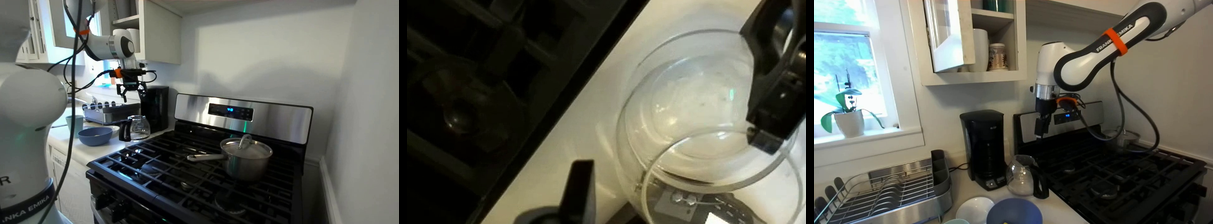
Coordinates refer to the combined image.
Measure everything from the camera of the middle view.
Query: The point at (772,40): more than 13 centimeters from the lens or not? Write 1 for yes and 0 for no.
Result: 1
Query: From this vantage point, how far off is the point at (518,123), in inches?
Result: 16.1
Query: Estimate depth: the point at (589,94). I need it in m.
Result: 0.434
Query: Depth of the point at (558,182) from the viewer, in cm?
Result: 48.4
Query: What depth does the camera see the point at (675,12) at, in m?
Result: 0.390
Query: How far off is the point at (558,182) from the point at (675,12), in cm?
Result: 20.9
